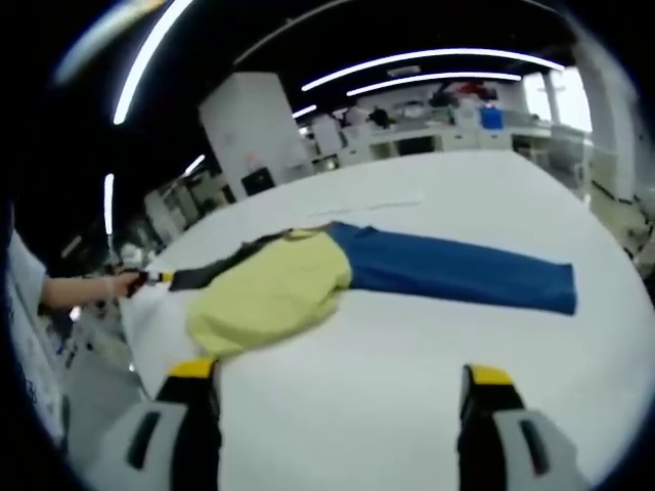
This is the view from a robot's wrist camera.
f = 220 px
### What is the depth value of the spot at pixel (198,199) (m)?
4.47 m

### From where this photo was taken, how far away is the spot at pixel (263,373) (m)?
0.21 m

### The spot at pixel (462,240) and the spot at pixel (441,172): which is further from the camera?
the spot at pixel (441,172)

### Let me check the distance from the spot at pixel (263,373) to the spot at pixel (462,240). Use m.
0.33 m

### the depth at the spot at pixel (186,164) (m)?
3.79 m

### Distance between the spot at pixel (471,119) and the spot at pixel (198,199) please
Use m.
5.77 m

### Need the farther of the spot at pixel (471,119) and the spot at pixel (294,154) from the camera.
the spot at pixel (294,154)

